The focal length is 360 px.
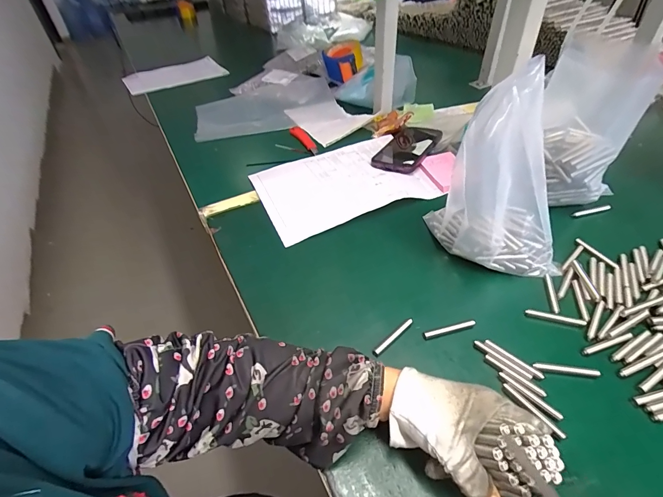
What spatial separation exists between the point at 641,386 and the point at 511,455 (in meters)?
0.19

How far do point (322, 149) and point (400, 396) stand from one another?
54.2 centimetres

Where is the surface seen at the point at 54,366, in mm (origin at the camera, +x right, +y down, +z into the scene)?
(-168, 72, 217)

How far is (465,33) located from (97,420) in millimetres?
1392

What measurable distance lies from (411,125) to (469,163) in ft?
1.28

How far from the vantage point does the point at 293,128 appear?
0.77 metres

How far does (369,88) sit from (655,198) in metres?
0.63

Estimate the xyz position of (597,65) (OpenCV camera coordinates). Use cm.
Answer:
(49.0, -33.8, 66.1)

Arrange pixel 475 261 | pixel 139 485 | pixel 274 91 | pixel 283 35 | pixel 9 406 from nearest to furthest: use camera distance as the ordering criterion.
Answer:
pixel 9 406
pixel 139 485
pixel 475 261
pixel 274 91
pixel 283 35

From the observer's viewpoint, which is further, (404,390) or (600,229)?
(600,229)

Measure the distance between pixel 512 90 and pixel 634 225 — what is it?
62.5 cm

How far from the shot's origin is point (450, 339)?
15.15 inches

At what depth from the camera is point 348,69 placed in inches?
35.38

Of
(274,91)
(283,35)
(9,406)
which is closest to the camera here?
(9,406)

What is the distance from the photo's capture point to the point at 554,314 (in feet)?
1.29

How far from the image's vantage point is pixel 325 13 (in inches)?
68.12

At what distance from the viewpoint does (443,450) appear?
25.4cm

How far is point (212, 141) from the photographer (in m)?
0.78

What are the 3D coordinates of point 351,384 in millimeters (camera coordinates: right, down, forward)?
(16, 110, 291)

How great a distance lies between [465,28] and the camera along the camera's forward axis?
3.870 ft

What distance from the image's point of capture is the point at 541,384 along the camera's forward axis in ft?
1.11

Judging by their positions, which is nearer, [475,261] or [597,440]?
[597,440]
